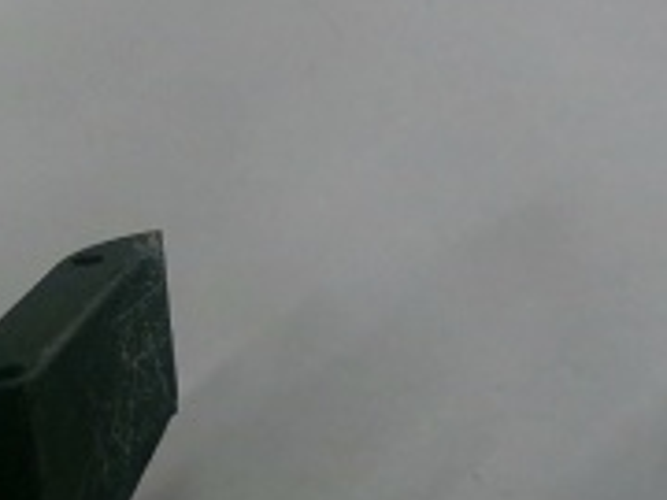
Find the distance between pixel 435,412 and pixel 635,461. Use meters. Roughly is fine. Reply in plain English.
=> approx 0.03 meters
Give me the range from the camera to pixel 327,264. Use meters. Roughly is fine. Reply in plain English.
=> Looks like 0.14 meters.
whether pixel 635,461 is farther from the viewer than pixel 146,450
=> Yep.
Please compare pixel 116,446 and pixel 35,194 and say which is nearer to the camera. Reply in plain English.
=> Pixel 116,446 is nearer.
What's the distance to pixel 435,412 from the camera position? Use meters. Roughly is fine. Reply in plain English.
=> I'd estimate 0.13 meters.
